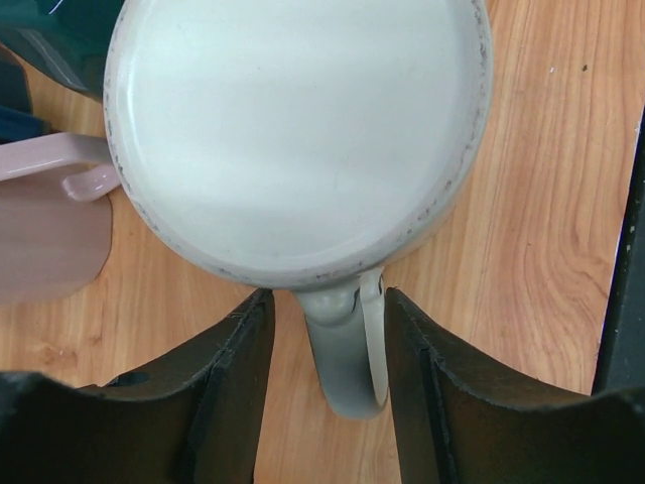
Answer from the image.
Operator: Suppose a lens blur is added that grows stronger with distance from the camera. Which of the pink mug at 5,242 or the white mug at 296,108 would be more blurred?
Robot: The pink mug
Operator: Does `assert z(the pink mug at 5,242) >= z(the white mug at 296,108)` pass, with z the distance along the camera's optical axis?
Robot: Yes
Operator: If something were placed exactly halfway between the white mug at 296,108 and the pink mug at 5,242, would it appear to the left of the white mug at 296,108?
Robot: Yes
Operator: A box must be placed so both the pink mug at 5,242 and the white mug at 296,108 are to its right in the image. Which one should it sit just beside, the white mug at 296,108 or the pink mug at 5,242?
Robot: The pink mug
